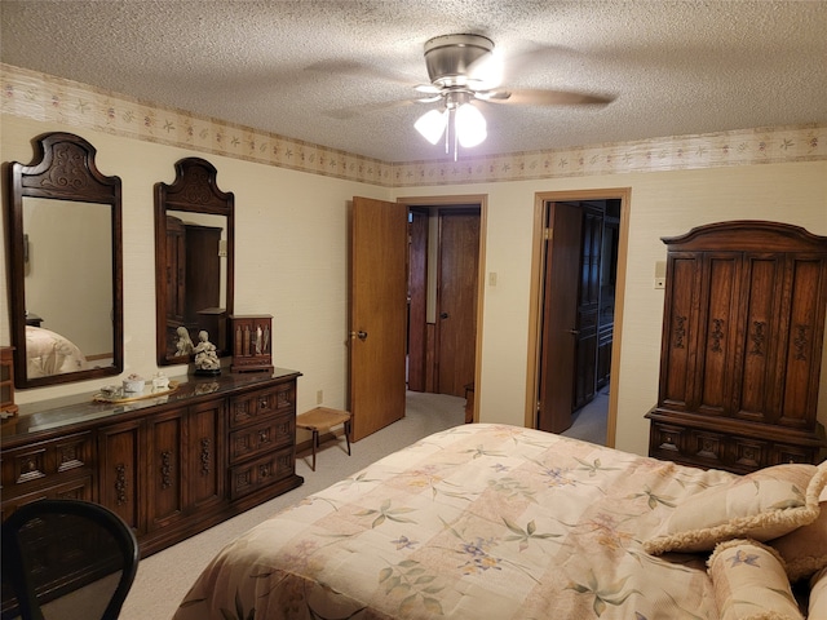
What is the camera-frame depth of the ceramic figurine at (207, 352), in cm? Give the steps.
Edges: (204, 330), (206, 374)
Actual span across the line of sight ~ 27.5 cm
Span in pixels = sqrt((206 - 204)**2 + (374 - 330)**2) = 44 px
Focal length ~ 540 px
Distance = focal length * actual span / span in pixels = 540 * 27.5 / 44 = 337.5 cm
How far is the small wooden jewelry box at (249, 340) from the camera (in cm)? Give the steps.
Edges: (251, 315), (251, 371)
Actual span across the line of sight ~ 36.7 cm
Span in pixels = 371 - 315 = 56 px
Distance = focal length * actual span / span in pixels = 540 * 36.7 / 56 = 353.9 cm
